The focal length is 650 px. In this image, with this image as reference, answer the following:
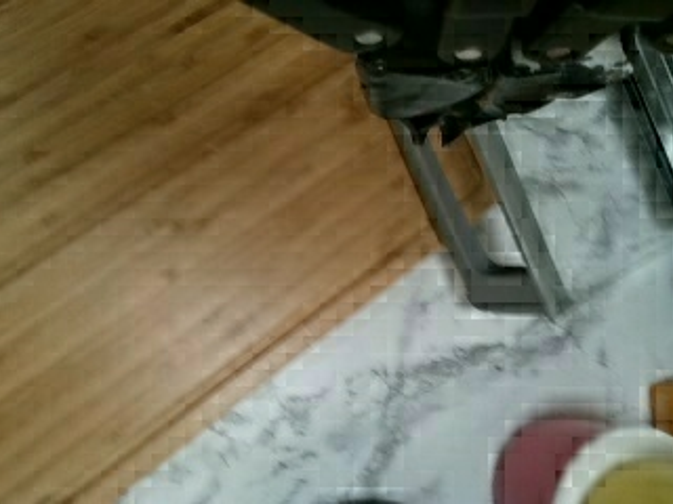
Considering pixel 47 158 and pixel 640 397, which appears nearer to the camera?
pixel 47 158

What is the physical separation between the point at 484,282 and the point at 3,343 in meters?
0.291

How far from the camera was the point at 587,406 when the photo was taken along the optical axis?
0.474 metres

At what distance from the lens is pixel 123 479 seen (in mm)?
385

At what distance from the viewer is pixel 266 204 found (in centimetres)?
41.3

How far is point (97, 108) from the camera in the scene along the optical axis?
0.393 metres

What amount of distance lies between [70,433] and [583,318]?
355mm

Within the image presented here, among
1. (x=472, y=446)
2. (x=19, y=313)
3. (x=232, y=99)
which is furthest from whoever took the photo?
(x=472, y=446)

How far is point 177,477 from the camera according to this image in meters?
0.400

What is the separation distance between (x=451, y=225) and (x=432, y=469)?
16.6 cm

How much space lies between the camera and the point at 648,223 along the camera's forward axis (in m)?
0.496

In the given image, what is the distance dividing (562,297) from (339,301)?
0.445 feet

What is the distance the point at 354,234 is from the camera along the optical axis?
1.394ft

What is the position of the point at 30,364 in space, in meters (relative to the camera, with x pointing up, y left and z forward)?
(-0.065, 0.178, 0.375)

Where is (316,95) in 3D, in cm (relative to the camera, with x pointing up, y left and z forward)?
(10.3, 1.3, 42.7)

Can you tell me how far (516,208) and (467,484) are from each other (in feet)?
0.638

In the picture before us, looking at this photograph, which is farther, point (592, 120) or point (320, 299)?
point (592, 120)

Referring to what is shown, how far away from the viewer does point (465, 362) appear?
1.495ft

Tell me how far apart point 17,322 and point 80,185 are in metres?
0.088

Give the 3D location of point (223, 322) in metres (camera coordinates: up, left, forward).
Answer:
(-0.044, 0.070, 0.402)

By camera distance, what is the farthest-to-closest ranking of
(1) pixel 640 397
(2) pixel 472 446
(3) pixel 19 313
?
1. (1) pixel 640 397
2. (2) pixel 472 446
3. (3) pixel 19 313

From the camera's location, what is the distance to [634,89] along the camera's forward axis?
0.482 meters
